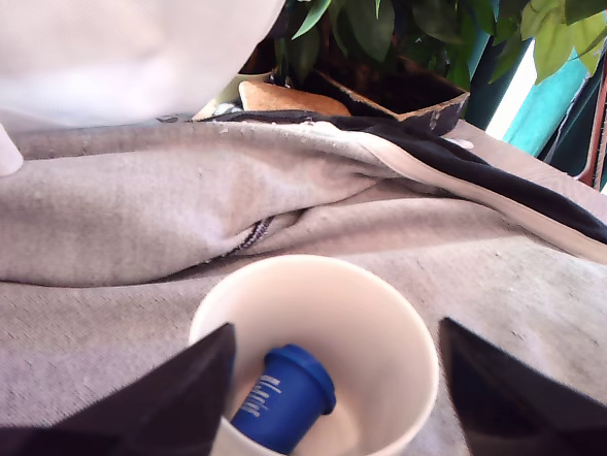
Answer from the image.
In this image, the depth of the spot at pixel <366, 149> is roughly 35 centimetres.
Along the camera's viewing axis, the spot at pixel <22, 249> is 22 centimetres out.
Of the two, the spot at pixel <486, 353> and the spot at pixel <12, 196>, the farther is the spot at pixel <12, 196>.
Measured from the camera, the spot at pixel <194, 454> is 10 centimetres away.
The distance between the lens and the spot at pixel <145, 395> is 9 centimetres.
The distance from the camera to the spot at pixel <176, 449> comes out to 10 centimetres.
